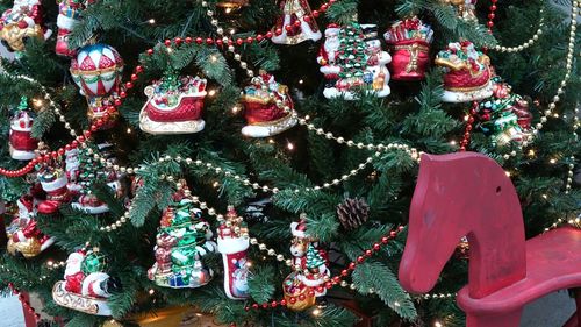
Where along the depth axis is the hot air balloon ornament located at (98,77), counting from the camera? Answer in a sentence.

The distance between the lens and the hot air balloon ornament located at (98,77) is 4.9 feet.

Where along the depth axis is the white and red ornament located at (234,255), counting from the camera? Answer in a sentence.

The distance between the lens and the white and red ornament located at (234,255) is 4.9 feet.

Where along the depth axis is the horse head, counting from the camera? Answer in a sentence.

The distance between the lens and the horse head is 3.9 feet.

